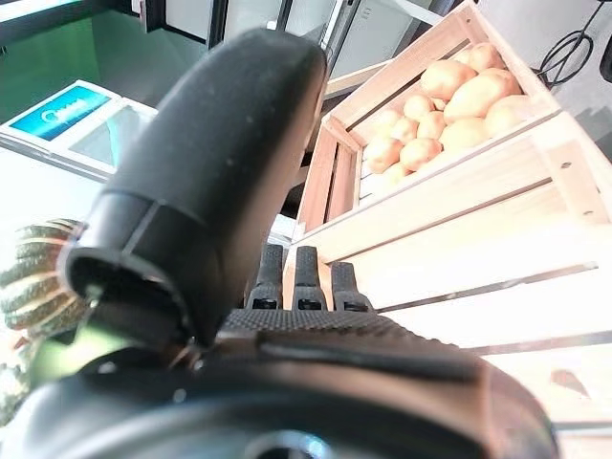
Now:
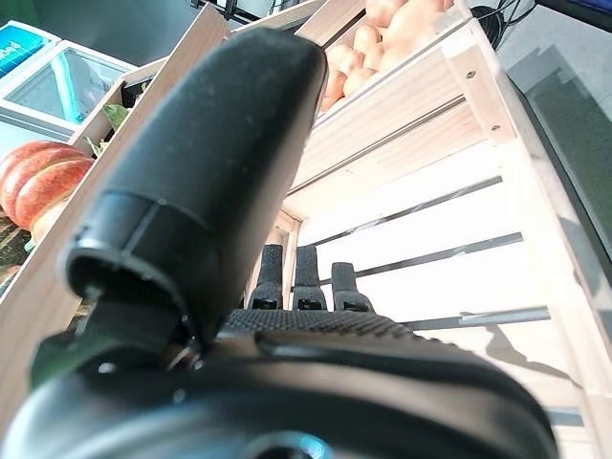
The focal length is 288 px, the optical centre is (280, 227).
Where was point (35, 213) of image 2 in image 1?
hidden
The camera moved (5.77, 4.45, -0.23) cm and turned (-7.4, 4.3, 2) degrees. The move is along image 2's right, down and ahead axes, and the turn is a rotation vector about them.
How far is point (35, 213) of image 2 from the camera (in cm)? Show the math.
Same point in image 1: hidden, so can't triangulate
Estimated depth ~ 38.0 cm
